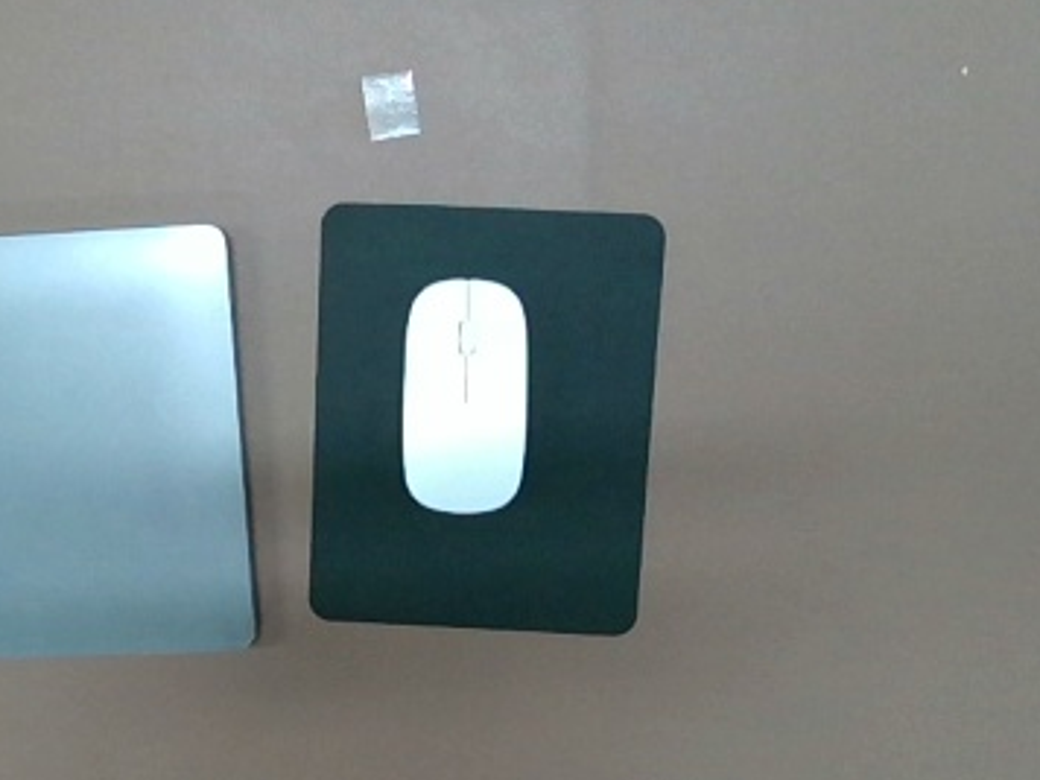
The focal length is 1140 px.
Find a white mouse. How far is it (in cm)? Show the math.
Pixel: (465, 328)
Edges: (465, 278), (465, 512)
Apparent size = 512 − 278 = 234 px
Physical size ≈ 11.5 cm
Depth = focal length × physical size ÷ apparent size = 1140 × 11.5 ÷ 234 = 56.0 cm
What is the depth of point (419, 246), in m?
0.54
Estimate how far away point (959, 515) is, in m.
0.55
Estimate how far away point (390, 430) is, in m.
0.56
